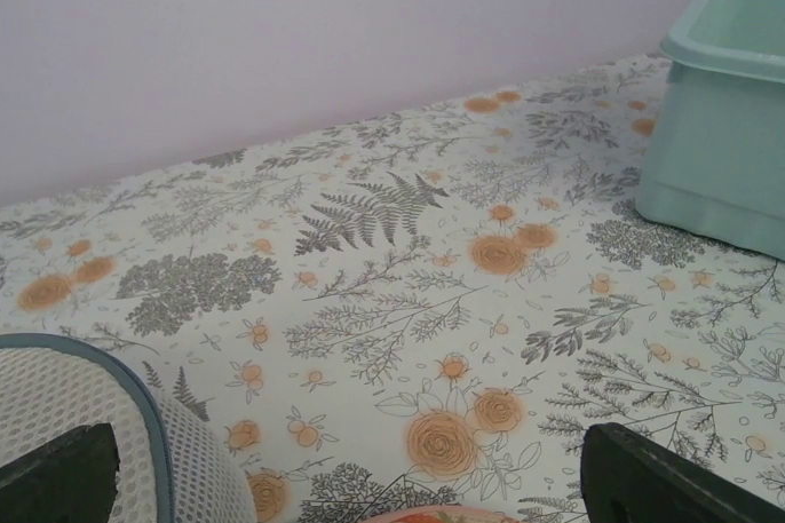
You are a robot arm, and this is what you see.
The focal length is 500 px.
the teal plastic tub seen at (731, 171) left-right relation to gripper - Right.
